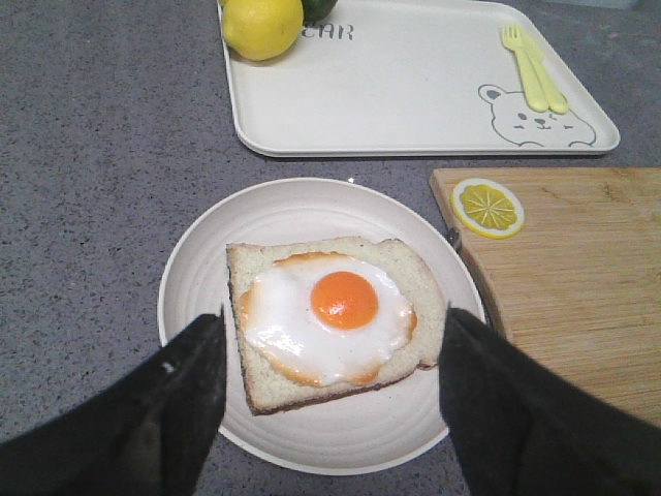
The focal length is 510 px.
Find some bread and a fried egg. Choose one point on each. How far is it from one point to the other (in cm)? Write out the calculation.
Bread: pixel (272, 393), depth: about 27.5 cm
Fried egg: pixel (326, 315), depth: about 30.0 cm
Gap across the image: about 4.7 cm
Depth gap = 30.0 - 27.5 = 2.5 cm
Total distance = sqrt(gap across the image^2 + depth gap^2) = sqrt(4.7^2 + 2.5^2) = 5.3 cm
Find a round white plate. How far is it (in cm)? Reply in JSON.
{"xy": [373, 431], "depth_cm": 28.4}
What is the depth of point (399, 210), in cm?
36.6
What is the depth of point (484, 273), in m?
0.357
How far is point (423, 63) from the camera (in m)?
0.541
